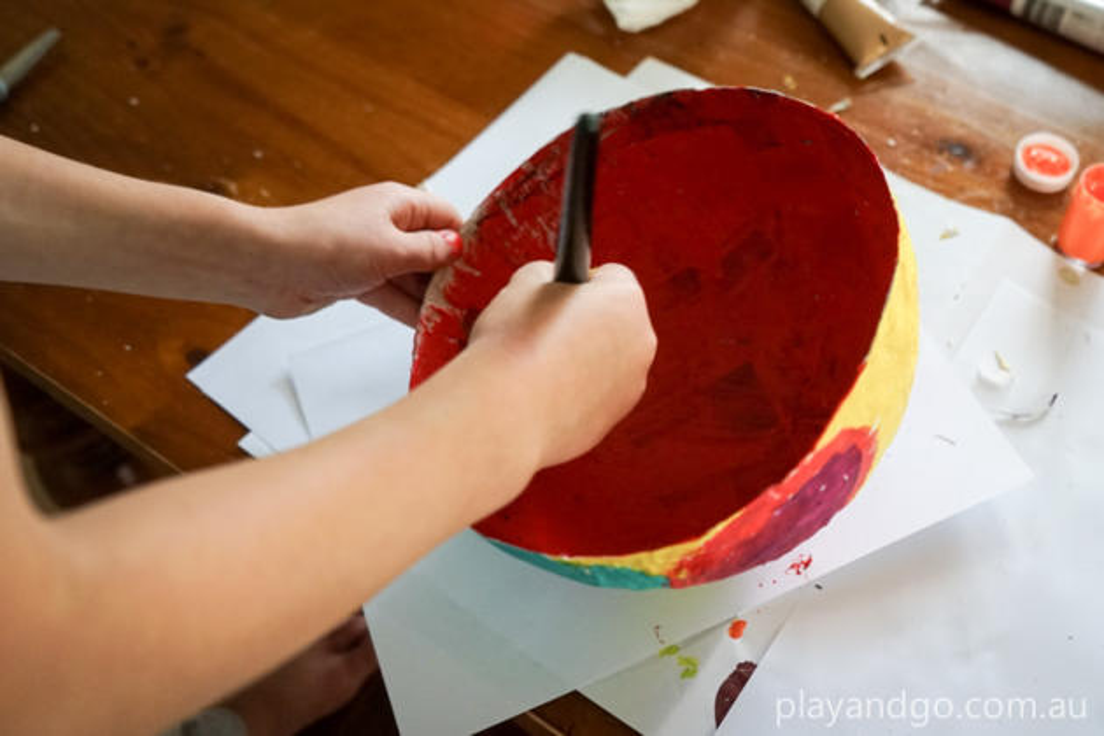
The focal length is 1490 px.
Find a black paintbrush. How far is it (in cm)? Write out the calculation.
Pixel: (577, 204)
Edges: (570, 283), (587, 113)
Size in pixels = sqrt((587 - 570)**2 + (283 - 113)**2) = 171 px
True size ~ 6.5 cm
Depth = focal length * true size / size in pixels = 1490 * 6.5 / 171 = 56.6 cm
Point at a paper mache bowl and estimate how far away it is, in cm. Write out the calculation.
Pixel: (728, 333)
Edges: (651, 586), (766, 92)
Size in pixels = sqrt((766 - 651)**2 + (586 - 92)**2) = 507 px
True size ~ 23.9 cm
Depth = focal length * true size / size in pixels = 1490 * 23.9 / 507 = 70.2 cm
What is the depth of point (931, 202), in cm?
77.3
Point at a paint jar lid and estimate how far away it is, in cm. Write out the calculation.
Pixel: (1045, 162)
Edges: (1015, 155), (1076, 169)
Size in pixels = sqrt((1076 - 1015)**2 + (169 - 155)**2) = 63 px
True size ~ 3.3 cm
Depth = focal length * true size / size in pixels = 1490 * 3.3 / 63 = 78.0 cm
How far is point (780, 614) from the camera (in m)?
0.664
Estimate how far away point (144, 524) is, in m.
0.487
